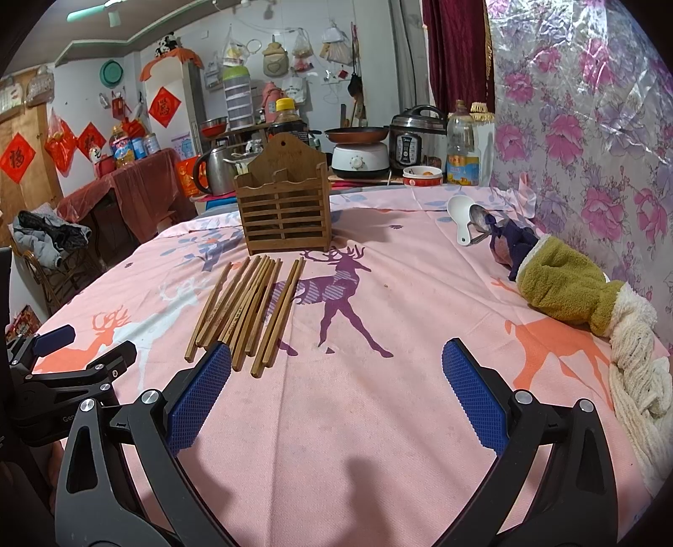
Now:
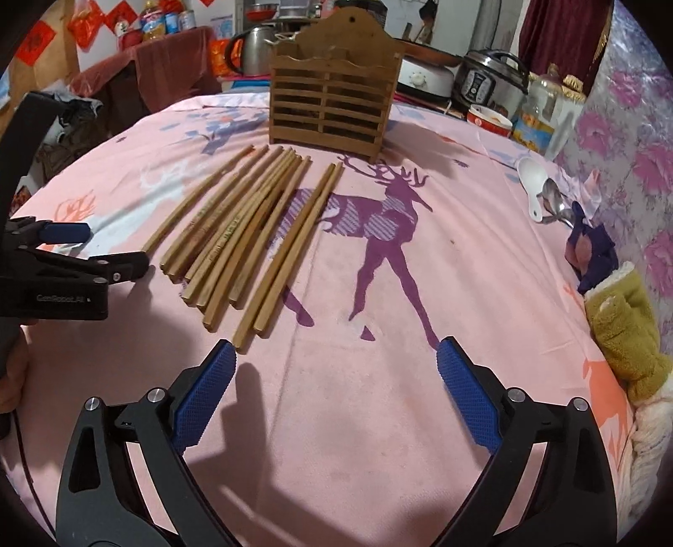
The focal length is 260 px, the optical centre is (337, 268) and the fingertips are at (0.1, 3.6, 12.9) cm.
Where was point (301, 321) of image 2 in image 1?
[290, 354]
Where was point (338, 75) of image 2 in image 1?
[284, 193]
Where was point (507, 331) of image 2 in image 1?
[434, 328]
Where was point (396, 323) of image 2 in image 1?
[348, 343]
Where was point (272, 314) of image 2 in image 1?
[272, 353]
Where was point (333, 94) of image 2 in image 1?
[285, 208]
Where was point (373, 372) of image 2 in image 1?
[336, 368]
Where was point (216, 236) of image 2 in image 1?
[229, 321]
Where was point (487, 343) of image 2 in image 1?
[416, 339]
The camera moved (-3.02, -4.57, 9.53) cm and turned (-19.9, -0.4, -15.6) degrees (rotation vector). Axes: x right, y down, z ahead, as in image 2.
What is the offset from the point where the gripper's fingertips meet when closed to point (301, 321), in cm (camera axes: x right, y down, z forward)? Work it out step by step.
Same point in image 1: (290, 354)
Lens distortion: small
Corrected for the turn = (290, 354) rotated by (19.9, 0.4, 15.6) degrees = (285, 247)
Disparity in y = 247 − 321 = -74 px
Pixels from centre = 247 − 268 = -21 px
Depth = (focal length × move down − pixels from centre × move ahead) / disparity = (260 × (-4.57) − (-21) × 9.53) / (-74) = (-1188.2 − (-200.13)) / (-74) = -988.07 / (-74) = 13.4 cm
Right of the camera = (x − centre x) × depth / focal length = (301 − 337) × 13.4 / 260 = -1.9 cm
Down from the camera = (y − centre y) × depth / focal length = (321 − 268) × 13.4 / 260 = 2.7 cm
Offset = (right, down, depth) − fingertips = (-1.9, 2.7, 13.4) − (0.1, 3.6, 12.9) = (-2.0, -0.9, 0.5) cm
If I closed now, would that point be between the fingertips? maybe
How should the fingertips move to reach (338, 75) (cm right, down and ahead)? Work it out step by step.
Same point in image 1: (284, 193)
Lens distortion: too large to triangulate
Depth ≈ 22.7 cm
Right of the camera ≈ 0.2 cm
Down from the camera ≈ -21.3 cm
Offset = (right, down, depth) − fingertips = (0.2, -21.3, 22.7) − (0.1, 3.6, 12.9) = (0.1, -24.9, 9.8) cm
If I closed now, would that point be between the fingertips? no
